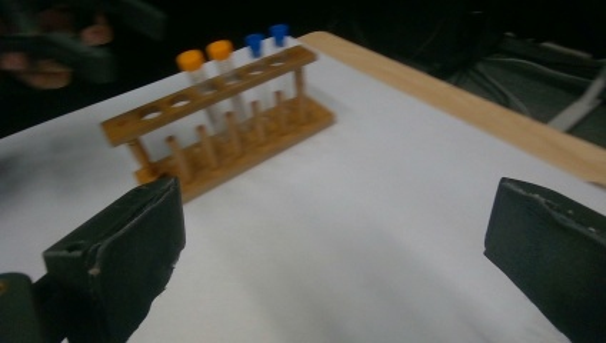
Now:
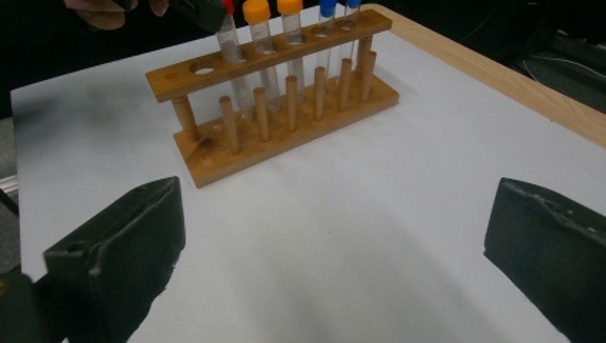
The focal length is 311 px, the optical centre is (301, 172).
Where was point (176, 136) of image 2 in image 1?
[136, 173]
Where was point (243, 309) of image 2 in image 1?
[198, 318]
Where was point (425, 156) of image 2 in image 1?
[358, 167]
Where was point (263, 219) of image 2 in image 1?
[216, 238]
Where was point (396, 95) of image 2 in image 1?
[332, 115]
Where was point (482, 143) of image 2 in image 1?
[408, 150]
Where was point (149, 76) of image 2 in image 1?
[103, 125]
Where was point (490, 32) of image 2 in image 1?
[443, 40]
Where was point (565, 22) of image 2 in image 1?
[511, 25]
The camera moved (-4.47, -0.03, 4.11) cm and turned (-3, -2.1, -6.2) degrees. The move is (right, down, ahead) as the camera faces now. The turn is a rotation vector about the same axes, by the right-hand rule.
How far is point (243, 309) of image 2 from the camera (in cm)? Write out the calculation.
Match in image 1: (198, 318)
Lens distortion: small
With the camera's turn undone = (198, 318) rotated by (3, 2.1, 6.2) degrees = (199, 286)
Shift in x = 199 - 243 = -44 px
Pixels from centre = 199 - 301 = -102 px
Depth = (focal length · move right - pixels from centre · move ahead) / shift = (311 · (-4.47) - (-102) · 4.11) / (-44) = (-1390.17 - (-419.22)) / (-44) = -970.95 / (-44) = 22.1 cm
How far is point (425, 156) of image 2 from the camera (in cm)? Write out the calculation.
Match in image 1: (358, 167)
Lens distortion: small
With the camera's turn undone = (358, 167) rotated by (3, 2.1, 6.2) degrees = (371, 157)
Shift in x = 371 - 425 = -54 px
Pixels from centre = 371 - 301 = 70 px
Depth = (focal length · move right - pixels from centre · move ahead) / shift = (311 · (-4.47) - 70 · 4.11) / (-54) = (-1390.17 - 287.7) / (-54) = -1677.87 / (-54) = 31.1 cm
